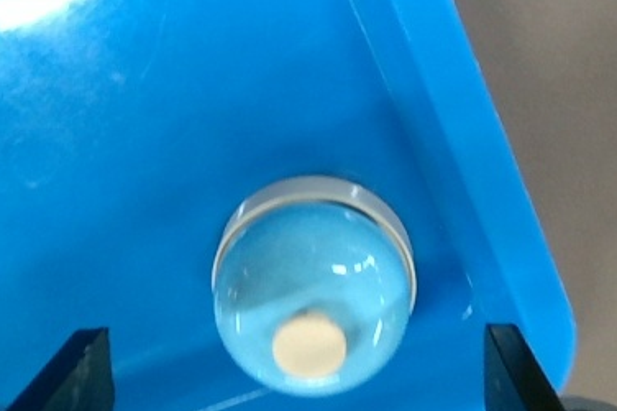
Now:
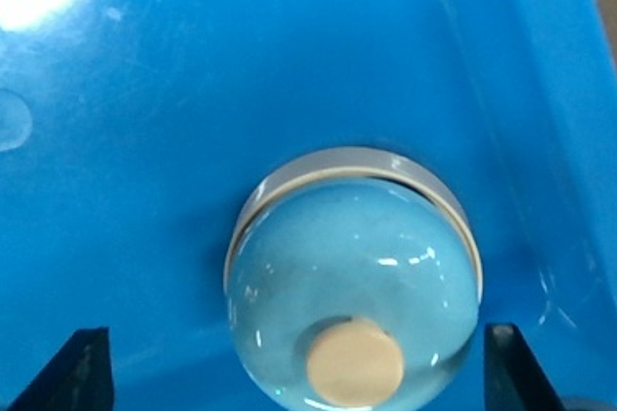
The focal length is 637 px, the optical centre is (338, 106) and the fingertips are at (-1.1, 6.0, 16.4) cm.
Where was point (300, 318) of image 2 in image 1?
[269, 312]
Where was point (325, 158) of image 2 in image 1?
[289, 185]
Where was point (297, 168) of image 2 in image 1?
[268, 193]
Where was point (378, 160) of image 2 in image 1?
[330, 186]
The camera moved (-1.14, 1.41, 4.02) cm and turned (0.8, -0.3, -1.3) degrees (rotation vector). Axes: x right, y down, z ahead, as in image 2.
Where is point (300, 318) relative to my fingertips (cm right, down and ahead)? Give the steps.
Match in image 1: (269, 312)
Lens distortion: small
With the camera's turn undone = (269, 312) rotated by (-0.8, 0.3, 1.3) degrees = (267, 320)
Disparity in x = 267 - 300 = -33 px
Pixels from centre = 267 - 338 = -71 px
Depth = (focal length × move right - pixels from centre × move ahead) / disparity = (637 × (-1.14) - (-71) × 4.02) / (-33) = (-726.18 - (-285.42)) / (-33) = -440.76 / (-33) = 13.4 cm
Right of the camera = (x - centre x) × depth / focal length = (300 - 338) × 13.4 / 637 = -0.8 cm
Down from the camera = (y - centre y) × depth / focal length = (318 - 106) × 13.4 / 637 = 4.5 cm
From the fingertips = (right, down, depth) - fingertips = (-0.8, 4.5, 13.4) - (-1.1, 6.0, 16.4) = (0.3, -1.5, -3.0) cm
Is that point where the fingertips would close? no
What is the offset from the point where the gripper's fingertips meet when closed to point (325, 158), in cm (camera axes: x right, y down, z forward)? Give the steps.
Match in image 1: (289, 185)
Lens distortion: small
With the camera's turn undone = (289, 185) rotated by (-0.8, 0.3, 1.3) degrees = (290, 193)
Disparity in x = 290 - 325 = -35 px
Pixels from centre = 290 - 338 = -48 px
Depth = (focal length × move right - pixels from centre × move ahead) / disparity = (637 × (-1.14) - (-48) × 4.02) / (-35) = (-726.18 - (-192.96)) / (-35) = -533.22 / (-35) = 15.2 cm
Right of the camera = (x - centre x) × depth / focal length = (325 - 338) × 15.2 / 637 = -0.3 cm
Down from the camera = (y - centre y) × depth / focal length = (158 - 106) × 15.2 / 637 = 1.2 cm
From the fingertips = (right, down, depth) - fingertips = (-0.3, 1.2, 15.2) - (-1.1, 6.0, 16.4) = (0.8, -4.8, -1.2) cm
Is that point where the fingertips would close? no
